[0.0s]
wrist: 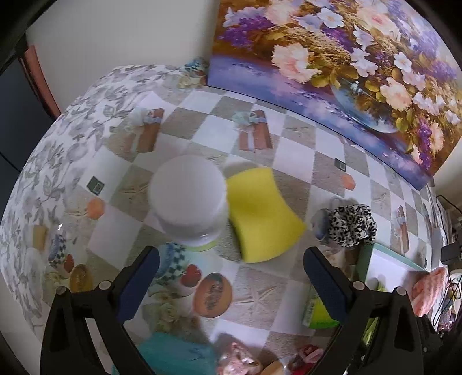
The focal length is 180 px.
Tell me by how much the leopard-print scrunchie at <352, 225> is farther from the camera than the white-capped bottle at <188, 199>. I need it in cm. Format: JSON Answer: {"answer_cm": 7.8}
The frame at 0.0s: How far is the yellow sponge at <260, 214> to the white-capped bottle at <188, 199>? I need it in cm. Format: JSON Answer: {"answer_cm": 9.6}
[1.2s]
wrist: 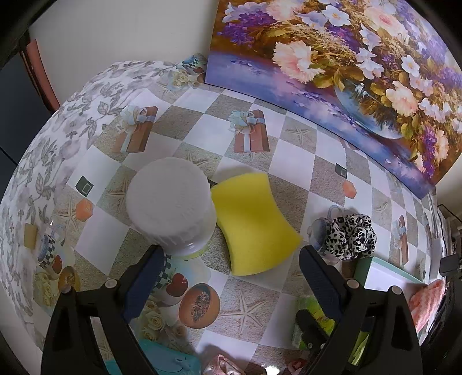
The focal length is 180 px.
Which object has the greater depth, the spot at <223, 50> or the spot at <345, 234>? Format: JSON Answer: {"answer": "spot at <223, 50>"}
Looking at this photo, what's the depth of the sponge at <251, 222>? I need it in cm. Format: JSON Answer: {"answer_cm": 16.6}
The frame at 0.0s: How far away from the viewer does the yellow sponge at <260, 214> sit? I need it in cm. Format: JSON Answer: {"answer_cm": 17.9}
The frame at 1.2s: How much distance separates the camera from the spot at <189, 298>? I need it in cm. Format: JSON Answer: {"answer_cm": 15.8}
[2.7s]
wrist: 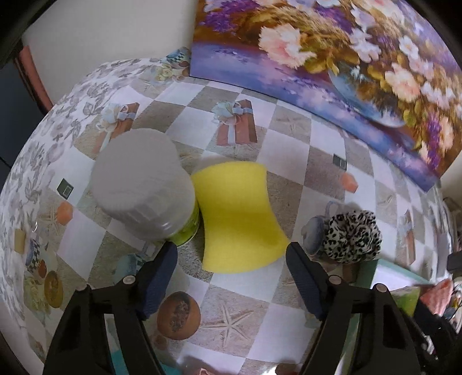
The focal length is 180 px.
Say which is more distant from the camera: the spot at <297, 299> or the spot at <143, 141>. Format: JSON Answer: {"answer": "spot at <297, 299>"}
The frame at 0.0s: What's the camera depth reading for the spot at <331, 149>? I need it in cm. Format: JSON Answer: {"answer_cm": 26.3}
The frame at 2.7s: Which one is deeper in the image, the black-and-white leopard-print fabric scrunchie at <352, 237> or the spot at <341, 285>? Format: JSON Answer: {"answer": "black-and-white leopard-print fabric scrunchie at <352, 237>"}
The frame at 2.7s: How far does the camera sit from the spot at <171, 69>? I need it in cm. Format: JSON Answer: {"answer_cm": 26.3}
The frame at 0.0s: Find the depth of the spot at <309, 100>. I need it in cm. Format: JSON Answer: {"answer_cm": 26.5}
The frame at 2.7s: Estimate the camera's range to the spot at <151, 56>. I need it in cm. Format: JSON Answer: {"answer_cm": 30.8}
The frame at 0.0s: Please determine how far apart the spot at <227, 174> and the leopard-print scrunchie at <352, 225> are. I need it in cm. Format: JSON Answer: {"answer_cm": 17.5}
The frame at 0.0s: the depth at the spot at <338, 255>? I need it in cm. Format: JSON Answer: {"answer_cm": 19.5}
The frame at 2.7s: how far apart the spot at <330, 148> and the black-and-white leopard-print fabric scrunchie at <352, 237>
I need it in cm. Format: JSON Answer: {"answer_cm": 13.8}
